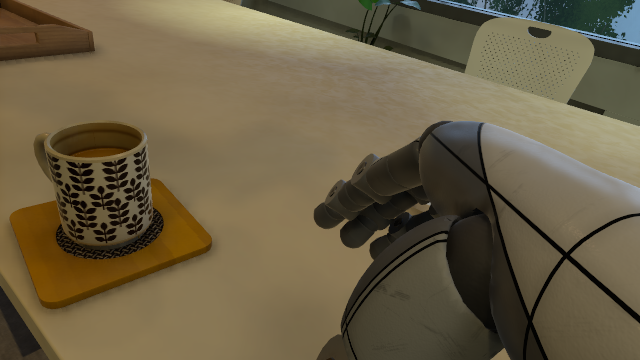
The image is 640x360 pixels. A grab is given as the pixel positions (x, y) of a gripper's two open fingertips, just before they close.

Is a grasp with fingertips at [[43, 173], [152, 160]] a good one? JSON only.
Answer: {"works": true}

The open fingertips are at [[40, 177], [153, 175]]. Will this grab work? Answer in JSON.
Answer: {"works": true}

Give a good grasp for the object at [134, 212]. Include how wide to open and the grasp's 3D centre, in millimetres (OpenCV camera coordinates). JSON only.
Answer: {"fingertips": [[47, 183], [150, 157]], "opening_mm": 90, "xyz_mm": [-198, -10, 374]}

